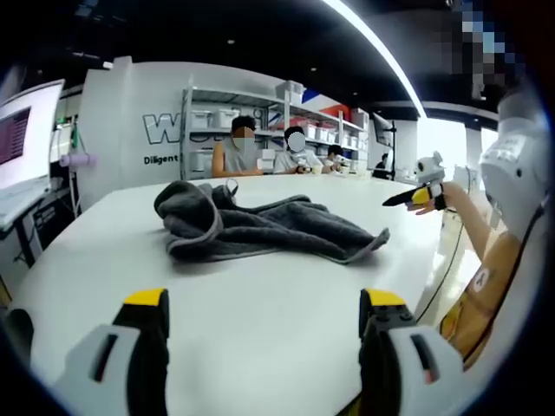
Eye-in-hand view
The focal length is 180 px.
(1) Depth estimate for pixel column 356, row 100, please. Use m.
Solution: 4.129 meters
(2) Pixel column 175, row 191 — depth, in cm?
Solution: 29.3 centimeters
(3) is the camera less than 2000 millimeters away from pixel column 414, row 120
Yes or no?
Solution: no
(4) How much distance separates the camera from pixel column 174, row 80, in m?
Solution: 1.902 meters
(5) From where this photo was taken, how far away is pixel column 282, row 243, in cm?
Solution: 29.7 centimeters
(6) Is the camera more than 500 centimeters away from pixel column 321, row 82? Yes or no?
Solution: no
